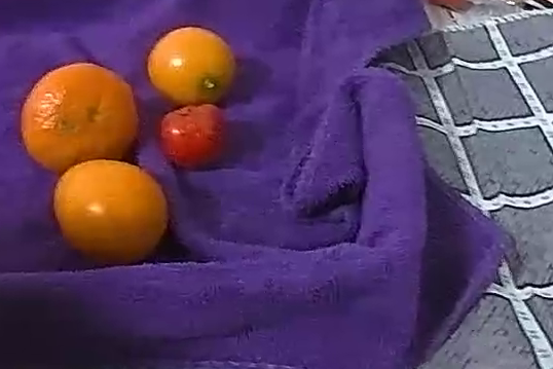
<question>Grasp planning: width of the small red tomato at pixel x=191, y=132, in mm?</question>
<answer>around 22 mm</answer>
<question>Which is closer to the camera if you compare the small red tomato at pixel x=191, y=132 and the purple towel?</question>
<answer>the purple towel</answer>
